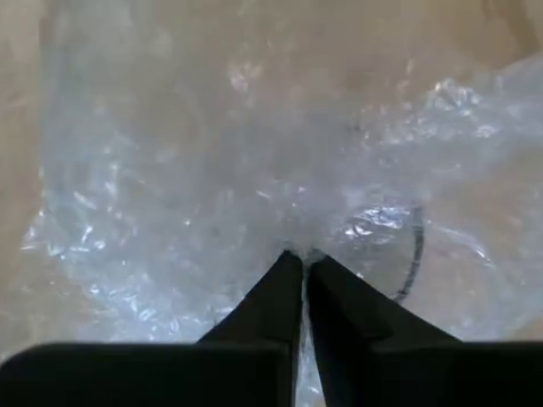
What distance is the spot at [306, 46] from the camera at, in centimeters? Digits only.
22.6
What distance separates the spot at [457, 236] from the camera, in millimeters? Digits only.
227
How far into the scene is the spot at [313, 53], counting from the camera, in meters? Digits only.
0.226
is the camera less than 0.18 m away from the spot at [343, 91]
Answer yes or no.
no
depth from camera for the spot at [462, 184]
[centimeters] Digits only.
22.9
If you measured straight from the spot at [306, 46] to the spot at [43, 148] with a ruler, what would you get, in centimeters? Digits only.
17.3
